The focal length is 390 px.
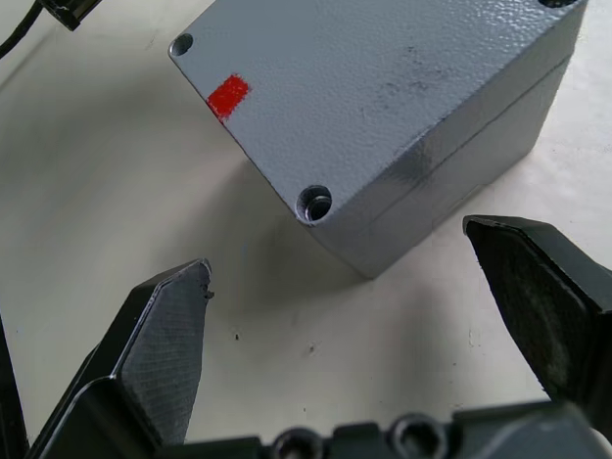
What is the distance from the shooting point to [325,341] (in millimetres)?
126

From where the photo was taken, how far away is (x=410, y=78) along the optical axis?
0.264 feet

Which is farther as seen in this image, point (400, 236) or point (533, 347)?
point (400, 236)

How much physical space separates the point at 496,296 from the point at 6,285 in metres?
0.213

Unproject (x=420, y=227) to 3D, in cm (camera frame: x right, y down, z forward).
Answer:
(3.4, -0.1, 11.5)

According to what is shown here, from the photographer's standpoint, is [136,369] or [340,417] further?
[340,417]

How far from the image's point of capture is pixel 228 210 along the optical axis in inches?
6.08

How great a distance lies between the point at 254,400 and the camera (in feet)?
0.411

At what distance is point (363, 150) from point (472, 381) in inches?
2.94

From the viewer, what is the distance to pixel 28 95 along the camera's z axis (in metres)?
0.228

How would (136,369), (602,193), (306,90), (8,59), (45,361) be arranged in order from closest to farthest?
(136,369), (306,90), (602,193), (45,361), (8,59)

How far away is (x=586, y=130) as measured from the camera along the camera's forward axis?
4.75 inches

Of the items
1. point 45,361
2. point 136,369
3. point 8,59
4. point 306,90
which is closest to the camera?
point 136,369

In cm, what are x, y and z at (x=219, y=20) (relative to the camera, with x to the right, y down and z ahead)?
(-2.4, -5.9, 10.8)

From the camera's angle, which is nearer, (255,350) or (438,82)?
(438,82)

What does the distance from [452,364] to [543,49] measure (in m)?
0.084

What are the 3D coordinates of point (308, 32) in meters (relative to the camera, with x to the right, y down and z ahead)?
(0.001, -0.049, 0.094)

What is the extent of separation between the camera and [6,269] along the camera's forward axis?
0.187 meters

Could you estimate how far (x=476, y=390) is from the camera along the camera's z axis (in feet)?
0.349

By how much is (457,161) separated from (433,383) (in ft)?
0.209

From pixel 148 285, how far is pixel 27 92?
22.3 cm

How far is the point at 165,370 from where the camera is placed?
7.4 centimetres

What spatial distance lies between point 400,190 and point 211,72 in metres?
0.059
